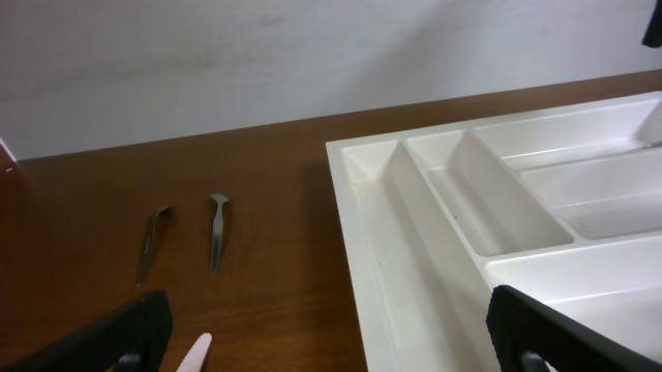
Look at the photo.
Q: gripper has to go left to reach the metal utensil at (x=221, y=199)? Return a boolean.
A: True
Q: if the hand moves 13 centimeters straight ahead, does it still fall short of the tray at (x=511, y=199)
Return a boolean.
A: True
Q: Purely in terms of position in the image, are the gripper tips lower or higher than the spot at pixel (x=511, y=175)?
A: Lower
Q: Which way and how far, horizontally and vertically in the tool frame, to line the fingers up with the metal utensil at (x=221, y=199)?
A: 140 millimeters left and 130 millimeters down
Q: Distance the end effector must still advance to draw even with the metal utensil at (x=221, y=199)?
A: 303 millimeters
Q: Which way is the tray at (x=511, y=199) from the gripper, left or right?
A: Right
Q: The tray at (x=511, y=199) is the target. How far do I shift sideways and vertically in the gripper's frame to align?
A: 179 millimeters right and 87 millimeters down
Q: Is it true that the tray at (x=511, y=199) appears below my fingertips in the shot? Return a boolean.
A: False
